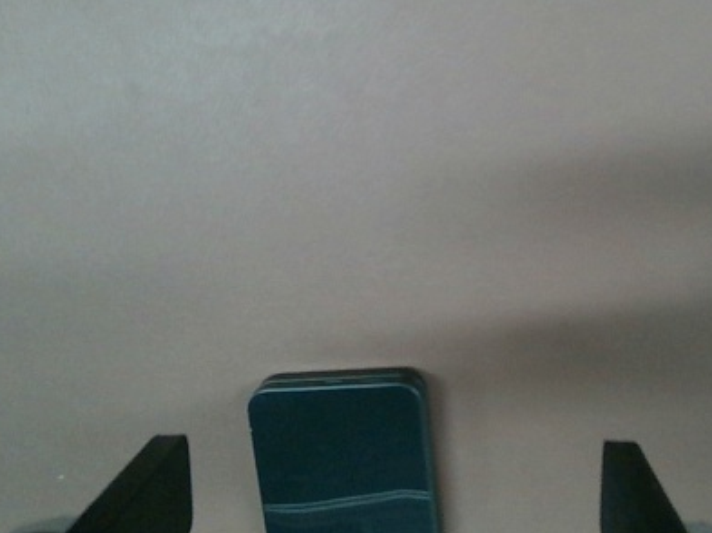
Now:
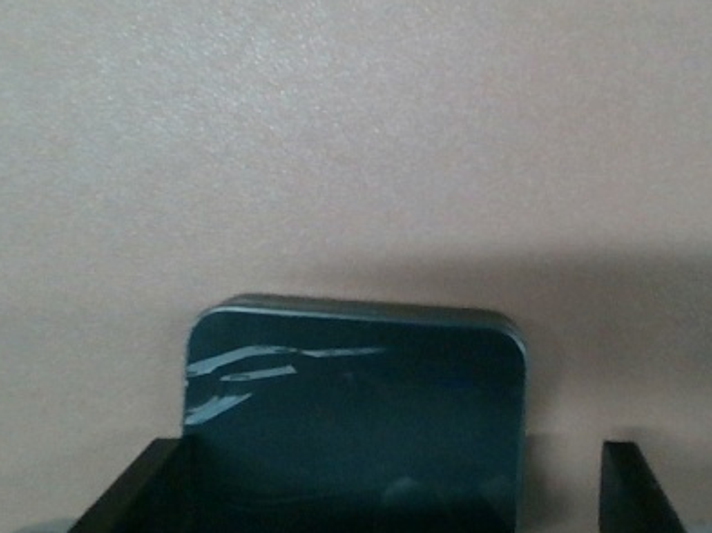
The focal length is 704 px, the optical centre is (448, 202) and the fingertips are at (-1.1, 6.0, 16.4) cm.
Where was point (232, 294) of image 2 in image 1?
[269, 374]
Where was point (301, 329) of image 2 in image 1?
[333, 399]
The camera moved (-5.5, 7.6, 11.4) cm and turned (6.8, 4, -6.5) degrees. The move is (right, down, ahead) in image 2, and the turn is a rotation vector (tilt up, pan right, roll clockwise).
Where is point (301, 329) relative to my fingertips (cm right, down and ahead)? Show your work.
In image 1: (333, 399)
Lens distortion: small
With the camera's turn undone = (333, 399) rotated by (-6.8, -4, 6.5) degrees = (248, 478)
Shift in y = 478 - 329 = 149 px
Pixels from centre = 478 - 202 = 276 px
Depth = (focal length × move down - pixels from centre × move ahead) / shift = (704 × 7.6 - 276 × 11.4) / 149 = (5350.4 - 3146.4) / 149 = 2204 / 149 = 14.8 cm
Right of the camera = (x - centre x) × depth / focal length = (301 - 448) × 14.8 / 704 = -3.1 cm
Down from the camera = (y - centre y) × depth / focal length = (329 - 202) × 14.8 / 704 = 2.7 cm
Offset = (right, down, depth) - fingertips = (-3.1, 2.7, 14.8) - (-1.1, 6.0, 16.4) = (-2.0, -3.3, -1.6) cm
Between the fingers? no
